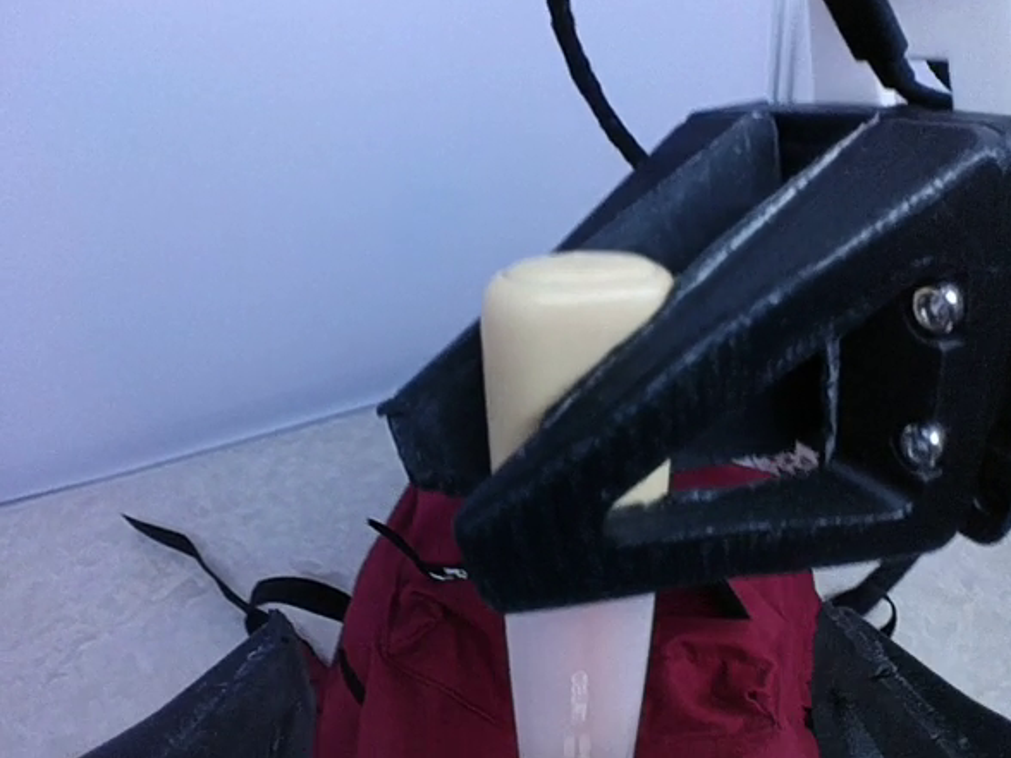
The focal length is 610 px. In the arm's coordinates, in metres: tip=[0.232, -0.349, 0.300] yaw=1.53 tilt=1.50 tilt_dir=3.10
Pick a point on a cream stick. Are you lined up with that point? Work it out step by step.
Cream stick: pixel (568, 336)
Where the gripper would land if lowered vertically: (559, 656)
Gap right in the picture ≈ -0.001 m
Gap up in the picture ≈ 0.002 m
Picture right, in the arm's axes = (cos(yaw), sin(yaw)) = (cos(1.53), sin(1.53)) = (0.041, 0.999)
Picture up, in the arm's axes = (-sin(yaw), cos(yaw)) = (-0.999, 0.041)
Move = gap right × picture right + gap up × picture up = -0.001 × (0.041, 0.999) + 0.002 × (-0.999, 0.041) = (-0.002, -0.001) m
Target = tip + move = (0.232, -0.349) + (-0.002, -0.001) = (0.230, -0.350) m
Length of the move = √((-0.002)² + (-0.001)²) = 0.002 m
Lined up (within 0.02 m)? 0.002 < 0.02, so yes
